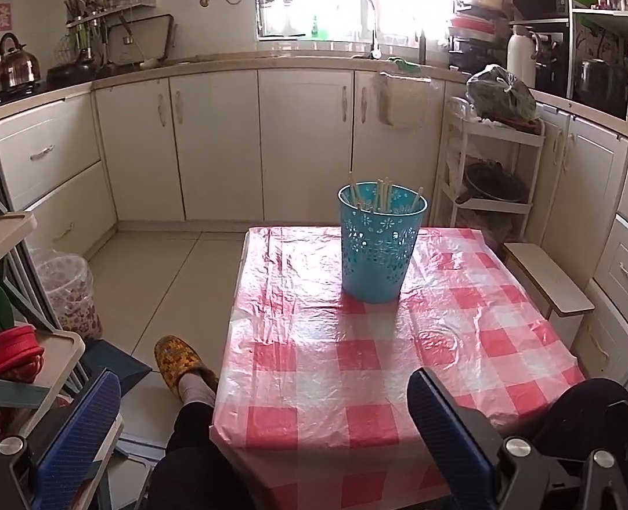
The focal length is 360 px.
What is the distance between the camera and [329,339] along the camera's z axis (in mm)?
486

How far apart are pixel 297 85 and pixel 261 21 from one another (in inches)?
27.63

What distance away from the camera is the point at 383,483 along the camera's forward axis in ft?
1.213

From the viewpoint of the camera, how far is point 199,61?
158.5 cm

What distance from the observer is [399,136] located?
4.489 feet

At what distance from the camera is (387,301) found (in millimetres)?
564

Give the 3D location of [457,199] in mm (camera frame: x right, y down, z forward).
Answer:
(508, -194, 1182)

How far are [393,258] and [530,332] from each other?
0.869ft

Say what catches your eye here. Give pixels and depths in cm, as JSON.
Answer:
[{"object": "red-and-white checked cloth", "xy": [357, 387], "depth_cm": 41.2}, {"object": "bin", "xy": [68, 288], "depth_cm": 83.3}, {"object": "blue perforated bucket", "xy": [382, 245], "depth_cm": 50.0}]

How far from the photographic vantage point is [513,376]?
41.6cm

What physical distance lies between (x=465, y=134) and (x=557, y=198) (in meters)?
0.422

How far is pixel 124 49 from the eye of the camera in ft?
4.838

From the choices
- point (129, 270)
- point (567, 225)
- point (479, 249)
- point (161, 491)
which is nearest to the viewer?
point (161, 491)

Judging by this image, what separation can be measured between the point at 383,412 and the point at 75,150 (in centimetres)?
146.0

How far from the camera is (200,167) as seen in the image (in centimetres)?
145.0

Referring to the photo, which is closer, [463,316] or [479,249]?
[463,316]

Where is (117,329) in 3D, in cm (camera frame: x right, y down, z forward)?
(-65.5, 24.9, 105.4)

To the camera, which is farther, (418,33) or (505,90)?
(418,33)
